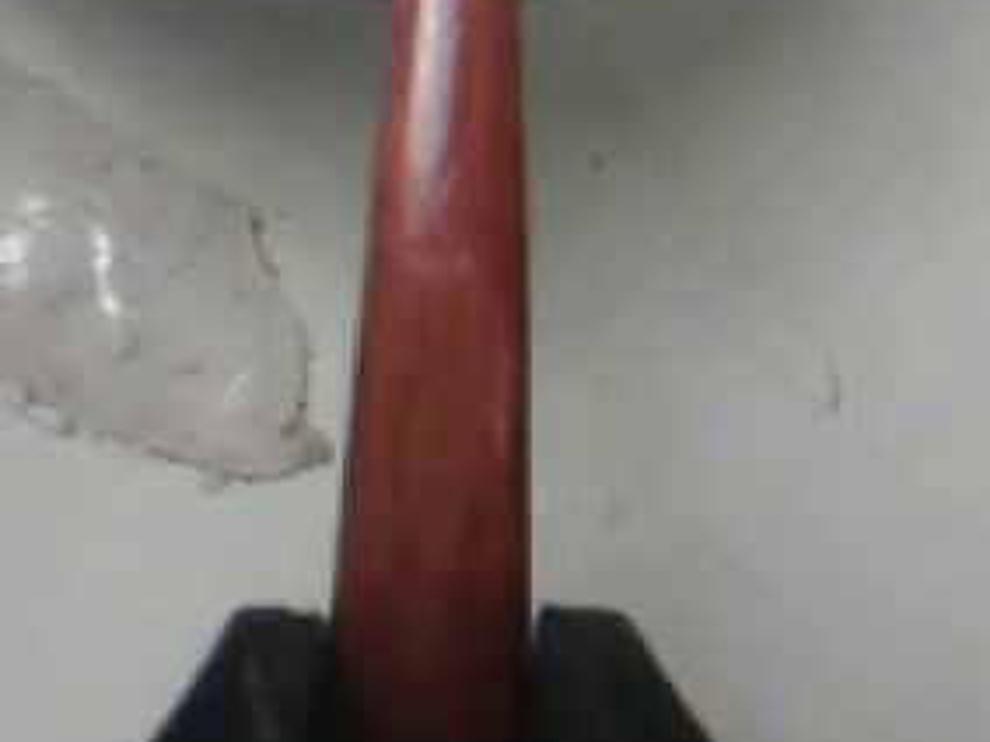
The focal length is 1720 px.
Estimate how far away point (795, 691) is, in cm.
23.3
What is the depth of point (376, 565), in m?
0.109
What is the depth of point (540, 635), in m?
0.111
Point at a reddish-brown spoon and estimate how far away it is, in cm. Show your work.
Location: (428, 610)
Opposite edges: (369, 266), (526, 271)
Size in pixels = sqrt((526 - 369)**2 + (271 - 266)**2) = 157 px
True size ~ 1.0 cm
Depth = focal length * true size / size in pixels = 1720 * 1.0 / 157 = 11.0 cm
